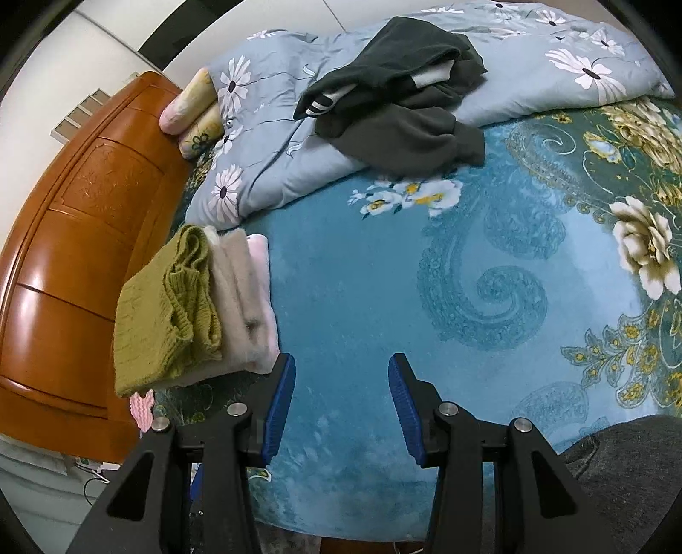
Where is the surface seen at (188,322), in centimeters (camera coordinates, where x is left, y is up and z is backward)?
(17.1, -3.4, -25.7)

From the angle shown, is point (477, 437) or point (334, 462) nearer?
point (477, 437)

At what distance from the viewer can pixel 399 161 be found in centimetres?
37.8

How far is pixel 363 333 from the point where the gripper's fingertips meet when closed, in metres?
0.21

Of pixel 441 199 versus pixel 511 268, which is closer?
pixel 511 268

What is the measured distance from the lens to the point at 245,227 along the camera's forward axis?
1.859ft

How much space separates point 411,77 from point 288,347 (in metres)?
0.49

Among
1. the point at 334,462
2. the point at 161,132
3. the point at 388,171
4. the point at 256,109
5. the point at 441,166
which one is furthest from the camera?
the point at 161,132

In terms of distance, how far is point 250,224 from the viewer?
0.56 metres

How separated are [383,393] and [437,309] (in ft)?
0.40

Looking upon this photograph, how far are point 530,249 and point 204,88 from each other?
3.837 ft

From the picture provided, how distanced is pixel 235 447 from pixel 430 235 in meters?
0.35

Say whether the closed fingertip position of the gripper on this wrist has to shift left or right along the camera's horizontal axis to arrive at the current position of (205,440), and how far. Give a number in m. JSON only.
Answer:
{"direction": "left", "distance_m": 0.041}

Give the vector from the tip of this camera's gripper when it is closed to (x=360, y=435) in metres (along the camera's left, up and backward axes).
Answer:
(-0.024, -0.140, -0.161)

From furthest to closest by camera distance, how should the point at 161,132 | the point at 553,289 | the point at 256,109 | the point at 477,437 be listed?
the point at 161,132 > the point at 256,109 > the point at 553,289 > the point at 477,437

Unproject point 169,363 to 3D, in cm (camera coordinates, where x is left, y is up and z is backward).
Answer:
(20.1, -8.3, -25.1)

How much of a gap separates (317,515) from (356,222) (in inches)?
17.97

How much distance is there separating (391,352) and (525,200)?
0.931 ft

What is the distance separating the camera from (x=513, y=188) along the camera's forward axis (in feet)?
0.98

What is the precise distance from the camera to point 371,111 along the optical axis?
14.82 inches

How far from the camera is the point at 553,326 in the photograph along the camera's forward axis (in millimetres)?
224

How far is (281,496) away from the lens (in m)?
0.30

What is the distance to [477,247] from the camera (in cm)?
30.2

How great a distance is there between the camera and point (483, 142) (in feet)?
1.05

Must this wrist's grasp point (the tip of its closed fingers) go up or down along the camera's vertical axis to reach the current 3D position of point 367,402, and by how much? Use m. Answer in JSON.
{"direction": "down", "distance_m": 0.099}

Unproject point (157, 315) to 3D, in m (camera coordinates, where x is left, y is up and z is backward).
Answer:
(0.239, -0.030, -0.279)
